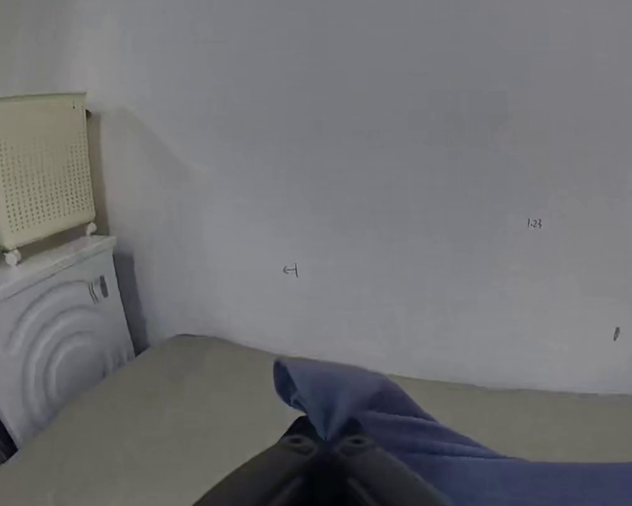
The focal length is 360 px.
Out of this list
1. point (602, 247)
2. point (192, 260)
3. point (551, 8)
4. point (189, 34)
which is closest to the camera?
point (551, 8)

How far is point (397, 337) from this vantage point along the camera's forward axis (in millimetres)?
964

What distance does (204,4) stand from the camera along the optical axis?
0.86m

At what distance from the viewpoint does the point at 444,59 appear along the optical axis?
2.415 feet

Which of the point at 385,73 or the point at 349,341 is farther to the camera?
the point at 349,341

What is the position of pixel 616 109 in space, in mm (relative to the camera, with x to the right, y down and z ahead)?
(730, -367, 620)

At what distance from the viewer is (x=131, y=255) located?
1.20m

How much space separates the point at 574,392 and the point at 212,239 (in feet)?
3.95

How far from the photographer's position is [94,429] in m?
0.68

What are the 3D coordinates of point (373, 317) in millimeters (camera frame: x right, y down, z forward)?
(160, 180, 971)

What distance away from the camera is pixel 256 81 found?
35.01 inches

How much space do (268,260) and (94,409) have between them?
63.9cm

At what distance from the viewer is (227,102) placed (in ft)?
3.06

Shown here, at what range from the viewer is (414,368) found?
97.2cm

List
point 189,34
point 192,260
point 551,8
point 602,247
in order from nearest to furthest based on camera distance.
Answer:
point 551,8 < point 602,247 < point 189,34 < point 192,260

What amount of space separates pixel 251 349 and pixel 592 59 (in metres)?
1.26

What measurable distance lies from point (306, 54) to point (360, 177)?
1.160 ft

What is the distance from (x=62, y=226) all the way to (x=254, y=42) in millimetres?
811

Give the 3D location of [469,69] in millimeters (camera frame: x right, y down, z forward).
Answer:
(359, -441, 723)

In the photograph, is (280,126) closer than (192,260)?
Yes

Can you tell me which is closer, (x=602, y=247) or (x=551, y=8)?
(x=551, y=8)

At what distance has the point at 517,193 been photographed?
2.520 ft

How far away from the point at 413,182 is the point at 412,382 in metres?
0.54
